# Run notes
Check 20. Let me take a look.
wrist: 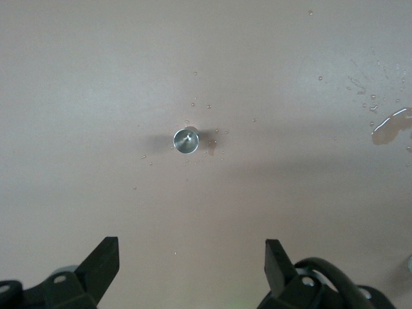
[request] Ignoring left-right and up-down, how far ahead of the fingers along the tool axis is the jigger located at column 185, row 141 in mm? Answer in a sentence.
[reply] The jigger located at column 185, row 141 lies ahead of the gripper tips, along the gripper axis, by 337 mm.
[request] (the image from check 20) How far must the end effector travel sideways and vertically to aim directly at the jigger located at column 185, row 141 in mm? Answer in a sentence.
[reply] The planar move that aligns the end effector with the jigger located at column 185, row 141 is 34 mm left and 65 mm up.
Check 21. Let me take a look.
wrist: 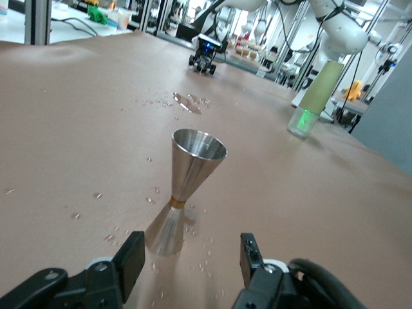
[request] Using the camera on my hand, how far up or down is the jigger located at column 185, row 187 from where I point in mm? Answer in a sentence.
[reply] In the gripper's frame, the jigger located at column 185, row 187 sits relative to its pointing line, up or down, at 33 mm up.
